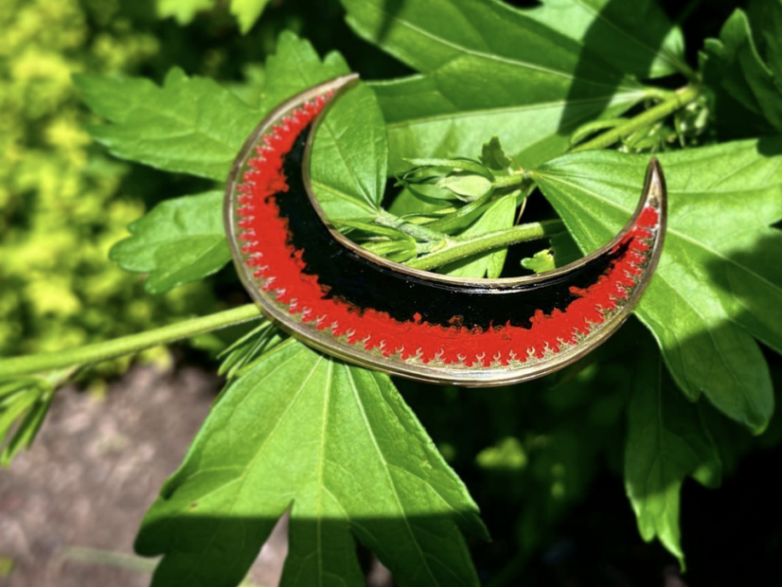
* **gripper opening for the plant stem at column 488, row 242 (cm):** 0.2
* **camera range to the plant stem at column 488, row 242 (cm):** 14.5
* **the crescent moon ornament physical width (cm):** 4.6
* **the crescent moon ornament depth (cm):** 13.7
